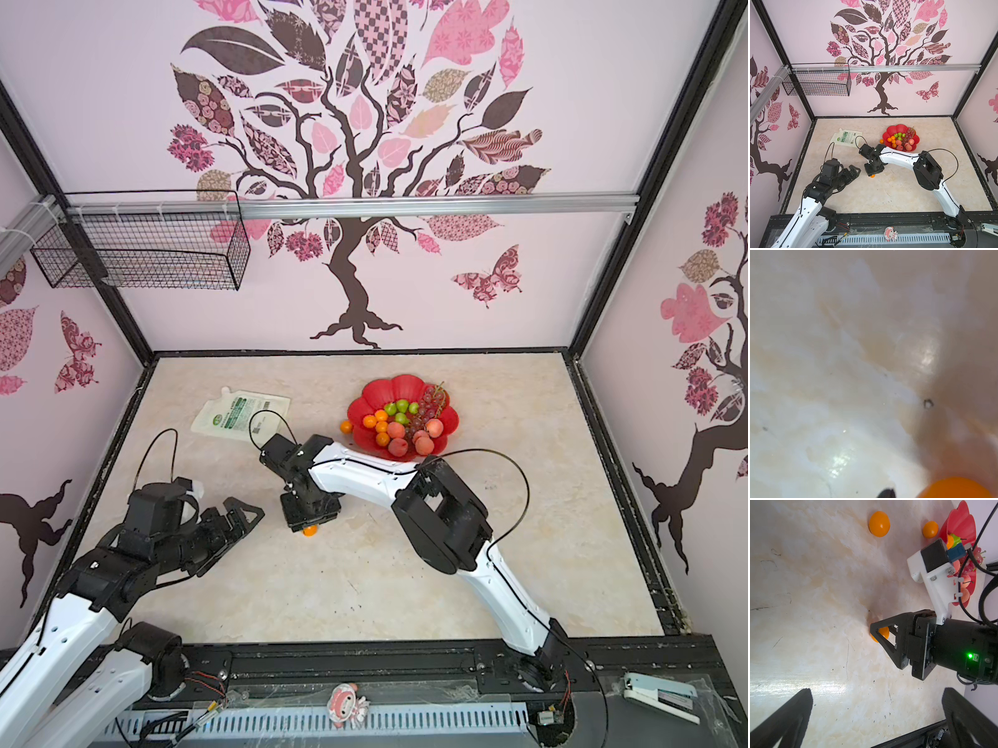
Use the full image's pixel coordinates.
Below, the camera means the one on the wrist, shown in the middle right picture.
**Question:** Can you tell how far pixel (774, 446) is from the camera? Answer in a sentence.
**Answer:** It's 0.138 m away.

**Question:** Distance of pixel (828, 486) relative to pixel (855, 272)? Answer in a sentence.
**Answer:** It's about 0.083 m.

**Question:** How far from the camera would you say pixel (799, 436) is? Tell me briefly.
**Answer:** Roughly 0.130 m from the viewpoint.

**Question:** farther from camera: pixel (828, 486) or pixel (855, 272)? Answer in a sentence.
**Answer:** It's pixel (828, 486).

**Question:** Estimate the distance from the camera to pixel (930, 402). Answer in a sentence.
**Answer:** The camera is 0.099 m from pixel (930, 402).

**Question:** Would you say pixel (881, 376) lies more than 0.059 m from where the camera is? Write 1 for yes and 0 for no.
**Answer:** 1

